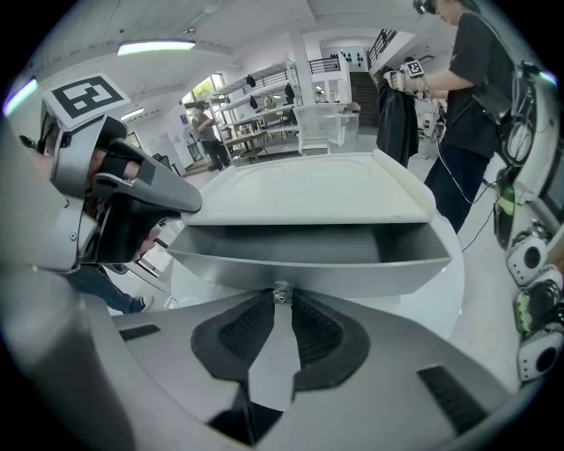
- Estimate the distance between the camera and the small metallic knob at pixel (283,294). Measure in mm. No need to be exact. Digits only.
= 100
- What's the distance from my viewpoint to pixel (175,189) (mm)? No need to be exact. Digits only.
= 101
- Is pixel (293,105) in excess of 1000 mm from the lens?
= Yes
